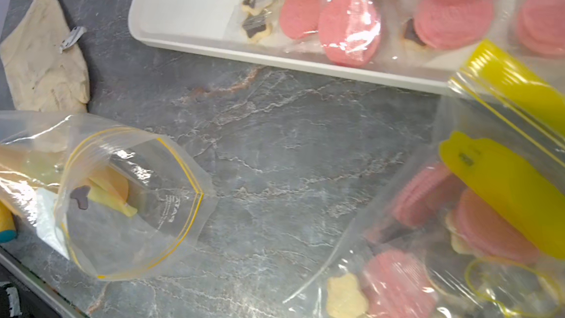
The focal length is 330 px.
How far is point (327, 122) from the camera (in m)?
0.262
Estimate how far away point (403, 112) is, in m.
0.237
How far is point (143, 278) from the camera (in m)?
0.330
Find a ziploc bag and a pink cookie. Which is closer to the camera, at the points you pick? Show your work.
Ziploc bag: pixel (112, 193), depth ≈ 33.8 cm
Pink cookie: pixel (348, 27), depth ≈ 22.9 cm
Depths: 22.9 < 33.8
Closer: pink cookie
